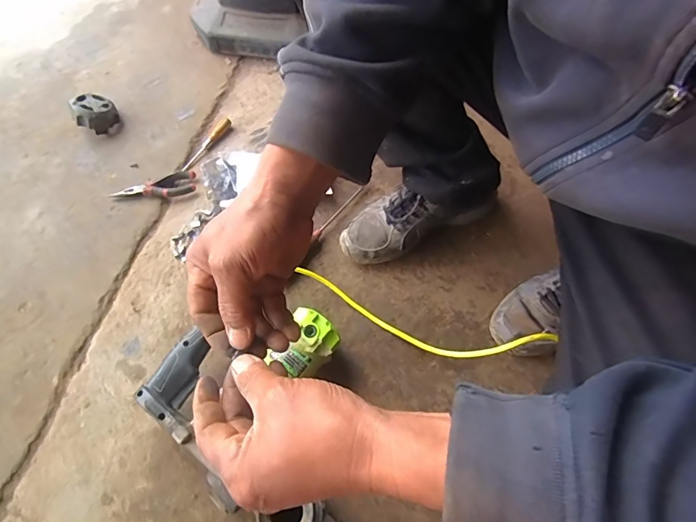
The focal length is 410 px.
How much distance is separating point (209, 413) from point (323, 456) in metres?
0.097

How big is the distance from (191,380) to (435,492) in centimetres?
41.6

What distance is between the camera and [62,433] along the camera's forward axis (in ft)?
1.849

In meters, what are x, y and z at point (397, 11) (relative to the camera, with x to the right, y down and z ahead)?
(0.036, -0.183, 0.299)

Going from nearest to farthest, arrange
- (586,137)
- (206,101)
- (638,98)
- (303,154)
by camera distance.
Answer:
1. (638,98)
2. (586,137)
3. (303,154)
4. (206,101)

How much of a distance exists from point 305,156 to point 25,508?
24.04 inches

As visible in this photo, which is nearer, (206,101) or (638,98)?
(638,98)

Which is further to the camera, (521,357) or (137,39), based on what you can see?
(137,39)

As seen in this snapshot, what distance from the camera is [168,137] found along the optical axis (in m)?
0.828

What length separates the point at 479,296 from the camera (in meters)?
0.678

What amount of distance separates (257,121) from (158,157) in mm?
216

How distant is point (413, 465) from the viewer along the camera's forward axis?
22.9cm

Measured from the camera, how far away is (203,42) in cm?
97.3

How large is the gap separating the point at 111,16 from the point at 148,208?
65.8cm

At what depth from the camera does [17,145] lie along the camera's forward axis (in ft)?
2.642

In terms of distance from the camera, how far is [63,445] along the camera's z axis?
1.827 ft

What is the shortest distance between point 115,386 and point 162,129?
52.1cm

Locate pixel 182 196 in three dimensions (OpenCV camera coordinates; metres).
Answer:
(-0.317, -0.124, 0.763)

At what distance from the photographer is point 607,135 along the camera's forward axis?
264 mm

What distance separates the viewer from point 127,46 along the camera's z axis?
0.981 metres

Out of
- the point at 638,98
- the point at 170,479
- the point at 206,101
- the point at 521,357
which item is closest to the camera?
the point at 638,98

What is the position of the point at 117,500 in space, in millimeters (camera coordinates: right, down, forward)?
(-309, 320, 530)
